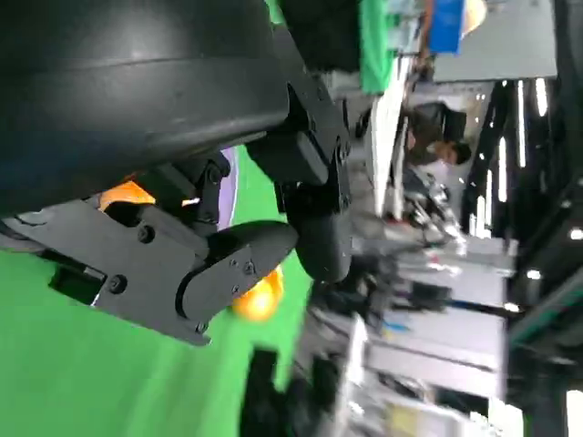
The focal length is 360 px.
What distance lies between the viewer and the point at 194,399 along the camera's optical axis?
15.61 inches

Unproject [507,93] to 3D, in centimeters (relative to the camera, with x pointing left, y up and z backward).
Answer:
(-324.4, 195.4, -545.2)

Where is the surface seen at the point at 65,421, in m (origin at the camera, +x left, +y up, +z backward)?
(0.159, -0.140, -0.244)

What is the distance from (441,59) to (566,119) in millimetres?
4623

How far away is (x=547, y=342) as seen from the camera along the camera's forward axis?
3.641 metres

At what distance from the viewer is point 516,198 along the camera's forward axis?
5.034 m

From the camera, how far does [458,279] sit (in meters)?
3.012

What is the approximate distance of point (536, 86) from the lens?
504.7cm

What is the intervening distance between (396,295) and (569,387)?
184.5cm

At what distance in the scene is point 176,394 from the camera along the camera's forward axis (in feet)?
1.188

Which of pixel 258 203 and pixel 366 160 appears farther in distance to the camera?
pixel 366 160

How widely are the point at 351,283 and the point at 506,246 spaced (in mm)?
1181

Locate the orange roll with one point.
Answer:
[127,195]

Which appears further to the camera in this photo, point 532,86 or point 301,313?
point 532,86

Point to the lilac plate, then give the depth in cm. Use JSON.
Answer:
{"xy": [228, 188], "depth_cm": 37.8}

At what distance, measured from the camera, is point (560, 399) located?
3.262 m

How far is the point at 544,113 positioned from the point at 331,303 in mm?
4501

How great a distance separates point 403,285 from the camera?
3099 millimetres

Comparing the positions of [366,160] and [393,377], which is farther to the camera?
[393,377]
